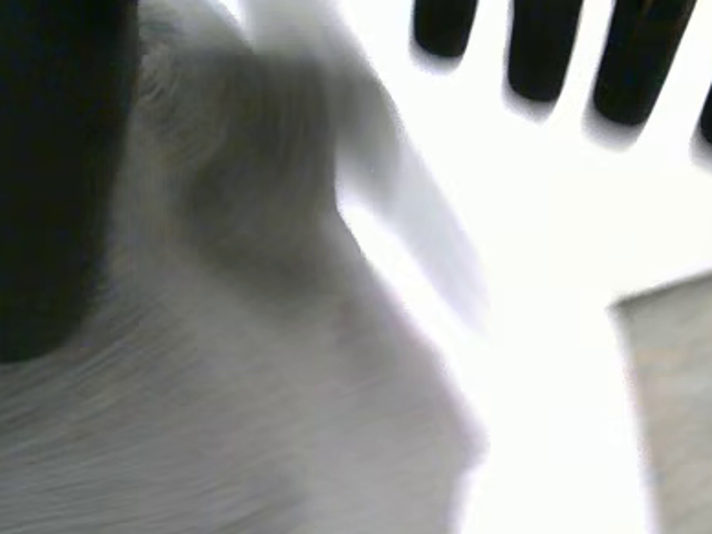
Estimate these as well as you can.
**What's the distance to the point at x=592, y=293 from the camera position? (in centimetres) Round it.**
79 cm

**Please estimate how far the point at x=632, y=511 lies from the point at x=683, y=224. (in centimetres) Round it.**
34 cm

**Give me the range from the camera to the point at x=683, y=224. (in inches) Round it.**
31 in

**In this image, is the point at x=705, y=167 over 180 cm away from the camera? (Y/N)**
N

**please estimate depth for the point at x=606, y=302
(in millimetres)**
839 mm

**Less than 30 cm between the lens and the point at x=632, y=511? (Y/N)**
N

